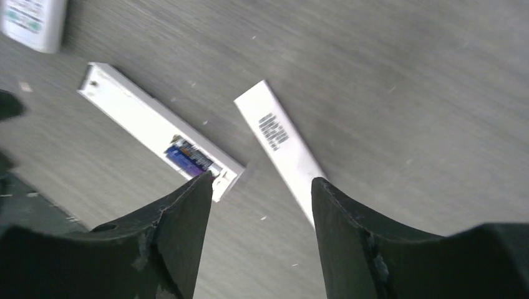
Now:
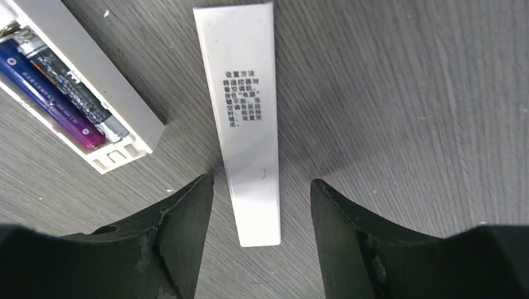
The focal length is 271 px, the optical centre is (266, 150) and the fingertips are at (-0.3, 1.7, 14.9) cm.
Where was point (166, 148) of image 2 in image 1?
[250, 185]
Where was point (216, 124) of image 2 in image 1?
[266, 153]
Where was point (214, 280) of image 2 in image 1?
out of view
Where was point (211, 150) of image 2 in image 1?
[274, 175]
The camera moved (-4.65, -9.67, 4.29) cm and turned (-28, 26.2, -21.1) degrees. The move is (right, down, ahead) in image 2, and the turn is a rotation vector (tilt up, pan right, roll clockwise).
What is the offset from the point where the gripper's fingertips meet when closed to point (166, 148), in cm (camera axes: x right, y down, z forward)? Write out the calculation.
Match in image 1: (250, 185)
Lens distortion: small
Without the rotation = (250, 185) rotated by (28, -26.2, 21.1) degrees = (120, 5)
Parallax in y = 5 - 148 = -143 px
Pixels from centre = 5 - 150 = -145 px
Depth = (focal length * move down - pixels from centre * move ahead) / parallax = (271 * (-9.67) - (-145) * 4.29) / (-143) = (-2620.57 - (-622.05)) / (-143) = -1998.52 / (-143) = 14.0 cm
Right of the camera = (x - centre x) * depth / focal length = (166 - 266) * 14.0 / 271 = -5.2 cm
Down from the camera = (y - centre y) * depth / focal length = (148 - 150) * 14.0 / 271 = -0.1 cm
From the fingertips = (right, down, depth) - fingertips = (-5.2, -0.1, 14.0) - (-0.3, 1.7, 14.9) = (-4.9, -1.8, -0.9) cm
Is that point where the fingertips would close? no
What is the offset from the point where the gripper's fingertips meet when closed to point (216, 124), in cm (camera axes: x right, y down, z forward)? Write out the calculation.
Match in image 1: (266, 153)
Lens distortion: small
Without the rotation = (266, 153) rotated by (28, -26.2, 21.1) degrees = (152, -26)
Parallax in y = -26 - 124 = -150 px
Pixels from centre = -26 - 150 = -176 px
Depth = (focal length * move down - pixels from centre * move ahead) / parallax = (271 * (-9.67) - (-176) * 4.29) / (-150) = (-2620.57 - (-755.04)) / (-150) = -1865.53 / (-150) = 12.4 cm
Right of the camera = (x - centre x) * depth / focal length = (216 - 266) * 12.4 / 271 = -2.3 cm
Down from the camera = (y - centre y) * depth / focal length = (124 - 150) * 12.4 / 271 = -1.2 cm
From the fingertips = (right, down, depth) - fingertips = (-2.3, -1.2, 12.4) - (-0.3, 1.7, 14.9) = (-2.0, -2.9, -2.5) cm
Is that point where the fingertips would close? no
